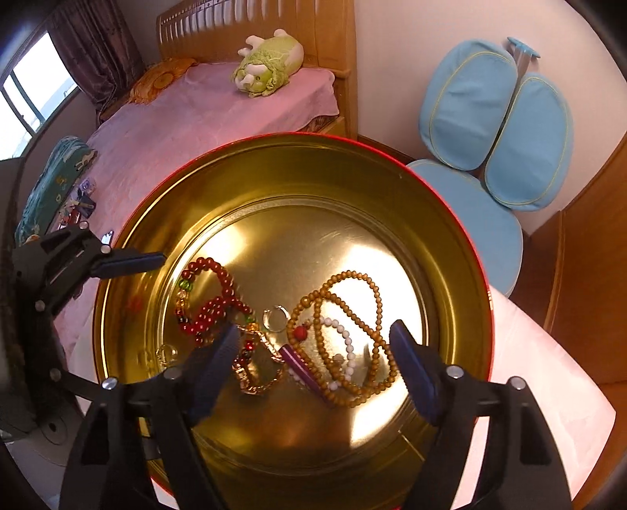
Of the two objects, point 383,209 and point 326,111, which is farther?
point 326,111

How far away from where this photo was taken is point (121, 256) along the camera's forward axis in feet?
0.39

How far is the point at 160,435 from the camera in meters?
0.04

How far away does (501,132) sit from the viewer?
40.8 centimetres

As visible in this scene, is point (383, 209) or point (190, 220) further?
point (190, 220)

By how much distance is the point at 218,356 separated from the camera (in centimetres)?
8.8

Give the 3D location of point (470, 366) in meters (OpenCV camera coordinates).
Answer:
(0.088, 0.060, 0.107)

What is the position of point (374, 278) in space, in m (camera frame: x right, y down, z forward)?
(0.047, 0.014, 0.191)

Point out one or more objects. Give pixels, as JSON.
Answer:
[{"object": "brown necklace", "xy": [353, 314]}]

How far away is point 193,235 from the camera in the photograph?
216 millimetres

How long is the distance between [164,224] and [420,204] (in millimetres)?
209

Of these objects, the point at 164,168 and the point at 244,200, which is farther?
the point at 164,168

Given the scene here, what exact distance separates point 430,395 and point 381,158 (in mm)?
134

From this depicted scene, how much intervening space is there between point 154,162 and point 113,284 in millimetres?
771

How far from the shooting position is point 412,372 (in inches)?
3.23

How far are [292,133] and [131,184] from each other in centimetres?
84.3

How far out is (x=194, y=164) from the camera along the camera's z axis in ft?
0.53

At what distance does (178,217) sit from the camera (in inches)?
7.58
